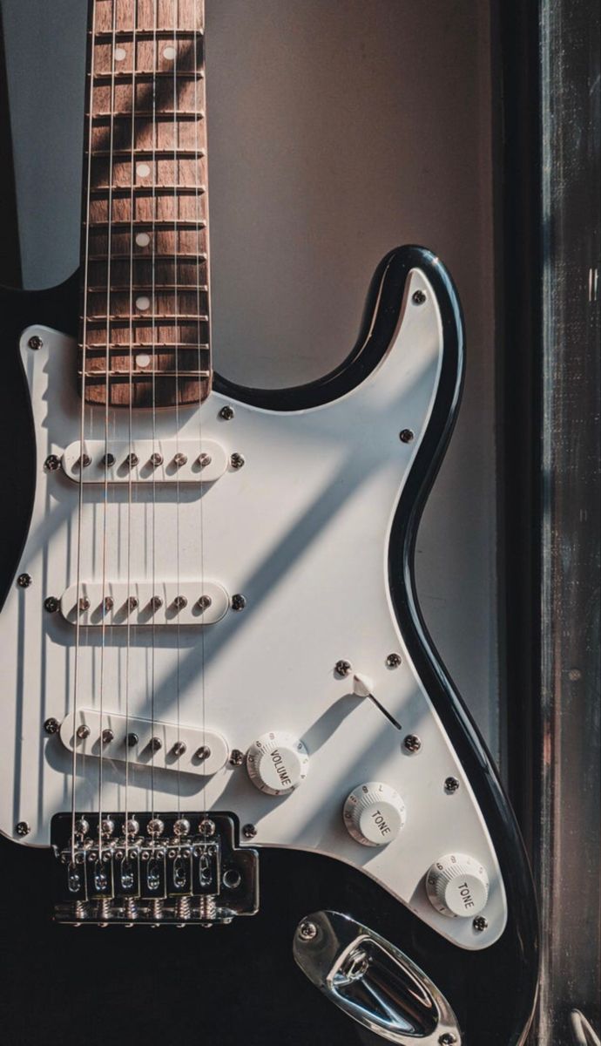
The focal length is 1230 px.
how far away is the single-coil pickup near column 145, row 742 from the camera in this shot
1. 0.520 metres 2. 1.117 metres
1
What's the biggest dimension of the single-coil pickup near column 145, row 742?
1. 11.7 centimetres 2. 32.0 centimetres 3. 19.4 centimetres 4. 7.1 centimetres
4
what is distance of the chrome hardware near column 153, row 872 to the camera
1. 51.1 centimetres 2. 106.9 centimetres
1
